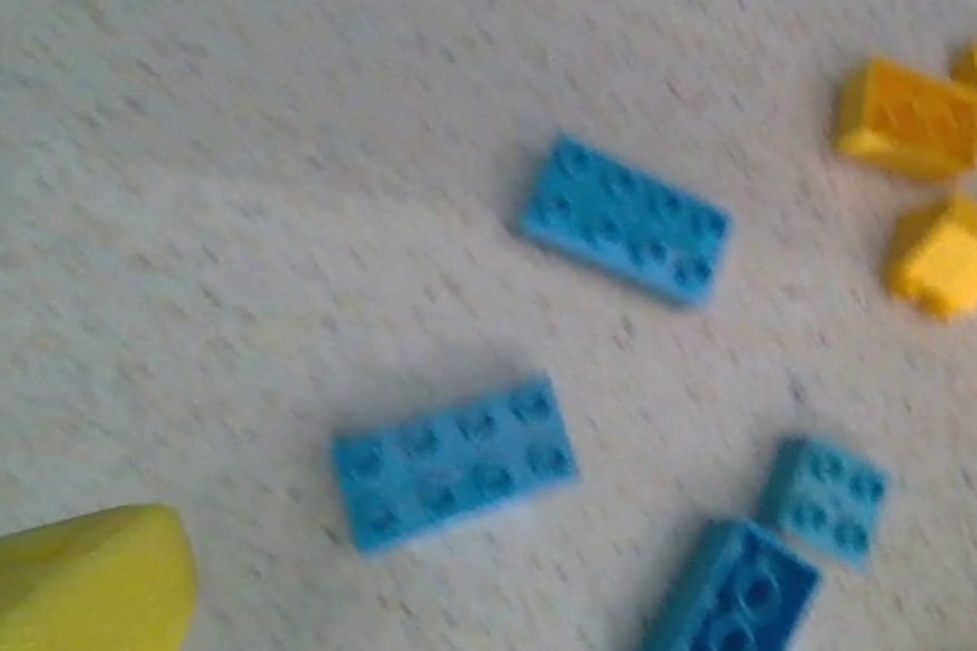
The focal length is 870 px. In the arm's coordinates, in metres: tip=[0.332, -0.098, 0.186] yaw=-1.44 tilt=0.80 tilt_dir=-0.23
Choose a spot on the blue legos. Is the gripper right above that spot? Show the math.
Blue legos: pixel (624, 218)
Going straight down, the gripper lands at: (432, 508)
Gap right in the image ≈ 0.054 m
Gap up in the image ≈ 0.085 m
Image right, in the arm's axes = (cos(yaw), sin(yaw)) = (cos(-1.44), sin(-1.44)) = (0.130, -0.991)
Image up, in the arm's axes = (-sin(yaw), cos(yaw)) = (0.991, 0.130)
Move = gap right · image right + gap up · image up = 0.054 · (0.130, -0.991) + 0.085 · (0.991, 0.130) = (0.091, -0.042) m
Goal = tip + move = (0.332, -0.098) + (0.091, -0.042) = (0.423, -0.140) m
Length of the move = √(0.091² + (-0.042)²) = 0.100 m
Lined up (within 0.02 m)? 0.100 ≥ 0.02, so no
